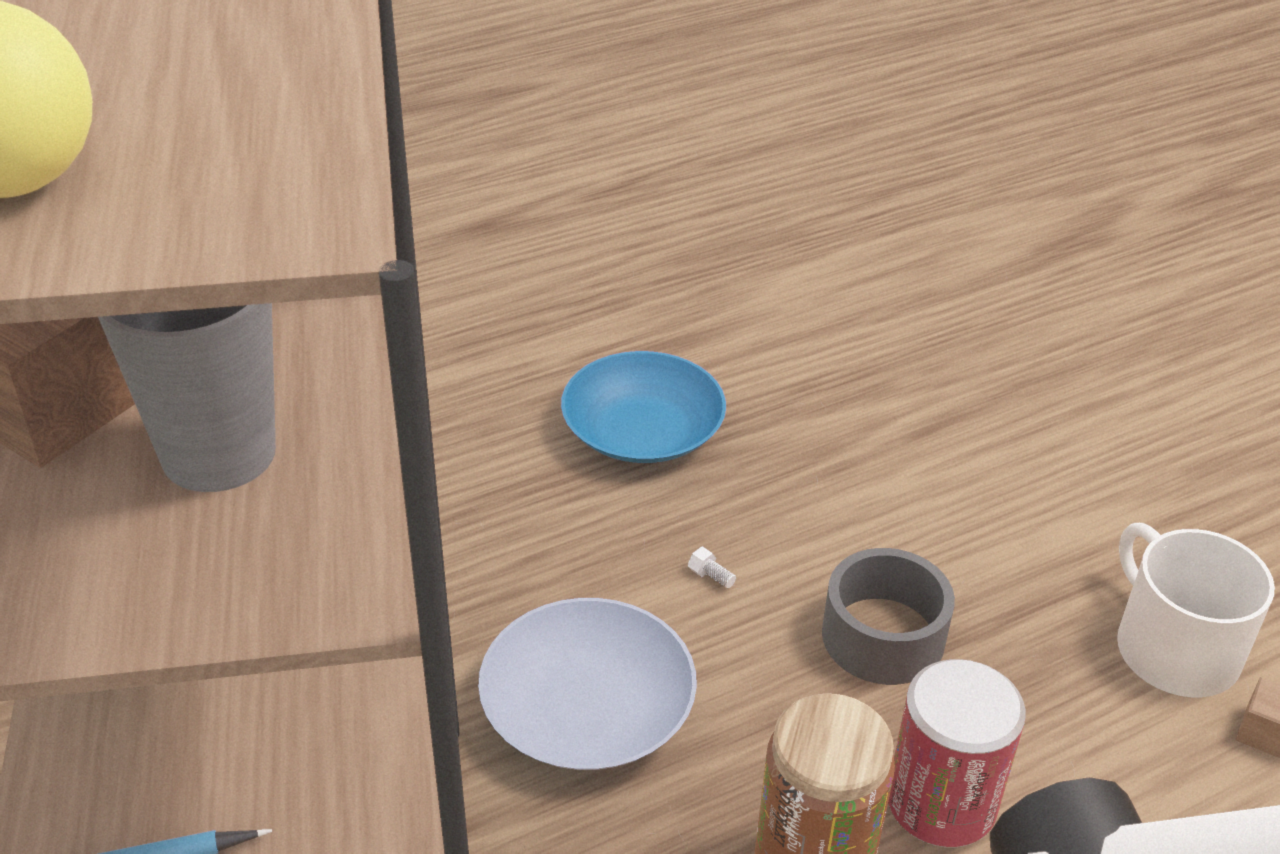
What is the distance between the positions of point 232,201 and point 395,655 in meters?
0.205

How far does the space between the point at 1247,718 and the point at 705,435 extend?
0.470 metres

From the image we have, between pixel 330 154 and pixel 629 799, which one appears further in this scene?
pixel 629 799

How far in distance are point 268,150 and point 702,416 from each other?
2.554 ft

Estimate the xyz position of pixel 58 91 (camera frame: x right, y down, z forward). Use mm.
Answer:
(-194, -112, 520)

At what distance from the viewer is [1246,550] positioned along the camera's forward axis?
3.681 ft

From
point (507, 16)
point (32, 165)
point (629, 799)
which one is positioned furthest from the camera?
point (507, 16)

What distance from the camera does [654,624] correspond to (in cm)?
112.9

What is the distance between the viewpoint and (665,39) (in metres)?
1.855

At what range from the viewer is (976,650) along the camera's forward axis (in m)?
1.152

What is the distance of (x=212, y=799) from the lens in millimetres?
808

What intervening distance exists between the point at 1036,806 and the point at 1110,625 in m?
0.547

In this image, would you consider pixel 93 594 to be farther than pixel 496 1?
No

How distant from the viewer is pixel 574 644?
1.138 metres

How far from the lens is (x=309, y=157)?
1.883ft

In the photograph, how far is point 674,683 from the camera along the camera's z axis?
1.103m

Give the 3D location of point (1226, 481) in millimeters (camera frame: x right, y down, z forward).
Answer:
(488, 45, 1295)
